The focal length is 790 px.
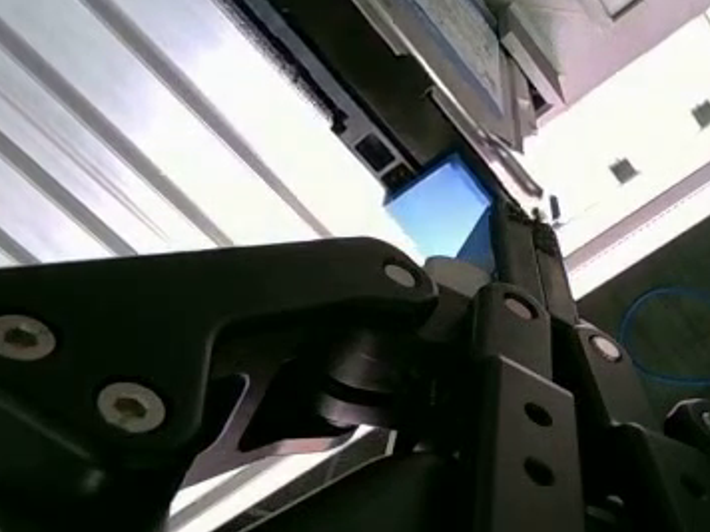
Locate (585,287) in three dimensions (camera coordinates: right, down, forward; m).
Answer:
(0.106, 0.010, 0.354)

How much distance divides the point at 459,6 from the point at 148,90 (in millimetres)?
150

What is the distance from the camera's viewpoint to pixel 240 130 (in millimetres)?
341

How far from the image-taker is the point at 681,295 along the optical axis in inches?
49.85

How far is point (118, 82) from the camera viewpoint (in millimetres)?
337

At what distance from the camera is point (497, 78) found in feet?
0.73

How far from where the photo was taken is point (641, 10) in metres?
0.28

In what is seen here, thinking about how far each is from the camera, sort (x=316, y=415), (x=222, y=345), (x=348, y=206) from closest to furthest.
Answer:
(x=222, y=345) < (x=316, y=415) < (x=348, y=206)

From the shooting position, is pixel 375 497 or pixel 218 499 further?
pixel 218 499

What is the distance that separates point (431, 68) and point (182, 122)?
0.20 m

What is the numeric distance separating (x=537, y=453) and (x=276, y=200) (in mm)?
281

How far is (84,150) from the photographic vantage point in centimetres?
35.4

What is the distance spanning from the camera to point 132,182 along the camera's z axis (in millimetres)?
359

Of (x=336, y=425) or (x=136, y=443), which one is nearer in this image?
(x=136, y=443)

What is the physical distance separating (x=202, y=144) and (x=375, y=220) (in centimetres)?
8.0

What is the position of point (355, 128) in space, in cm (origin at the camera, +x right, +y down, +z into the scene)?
(0.1, -2.9, 17.1)

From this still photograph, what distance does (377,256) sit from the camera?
11.5 centimetres

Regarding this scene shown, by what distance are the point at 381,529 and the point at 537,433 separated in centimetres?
2.2

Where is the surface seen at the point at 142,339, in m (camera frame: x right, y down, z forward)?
(-0.022, 0.008, 0.085)

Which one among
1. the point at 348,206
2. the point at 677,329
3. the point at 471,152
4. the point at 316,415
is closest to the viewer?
the point at 316,415

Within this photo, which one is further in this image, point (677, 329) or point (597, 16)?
point (677, 329)

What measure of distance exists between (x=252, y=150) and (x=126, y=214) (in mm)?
67

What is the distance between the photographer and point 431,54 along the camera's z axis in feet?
0.57
